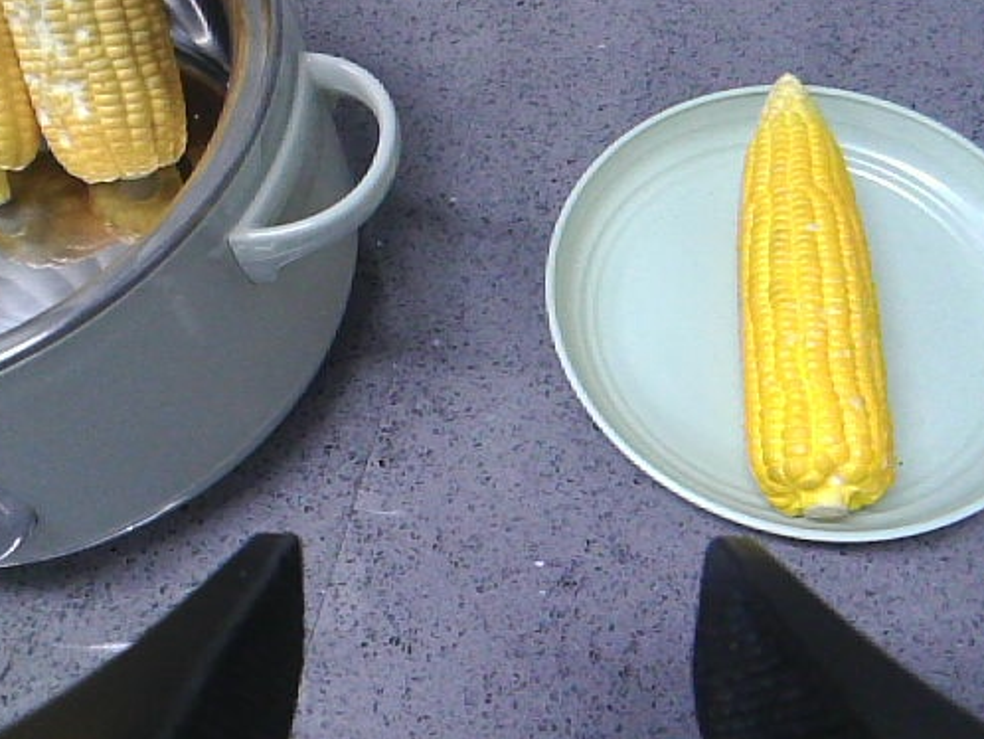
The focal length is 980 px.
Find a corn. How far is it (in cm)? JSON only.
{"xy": [817, 411], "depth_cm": 32.2}
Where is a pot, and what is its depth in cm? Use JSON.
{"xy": [66, 388], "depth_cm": 26.4}
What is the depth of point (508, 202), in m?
0.432
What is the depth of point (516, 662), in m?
0.339
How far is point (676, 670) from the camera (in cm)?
33.6
